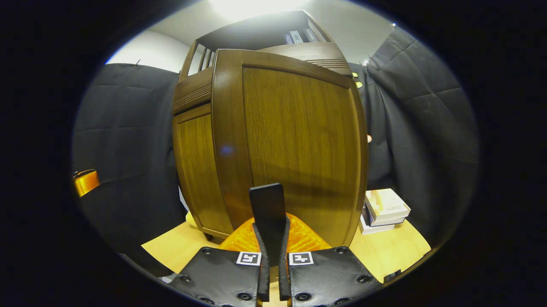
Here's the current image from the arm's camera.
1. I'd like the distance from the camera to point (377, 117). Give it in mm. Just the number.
860
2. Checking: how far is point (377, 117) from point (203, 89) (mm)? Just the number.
1198
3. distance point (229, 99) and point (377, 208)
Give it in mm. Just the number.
664
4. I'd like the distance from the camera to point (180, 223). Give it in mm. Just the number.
825
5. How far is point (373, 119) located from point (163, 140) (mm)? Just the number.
1709
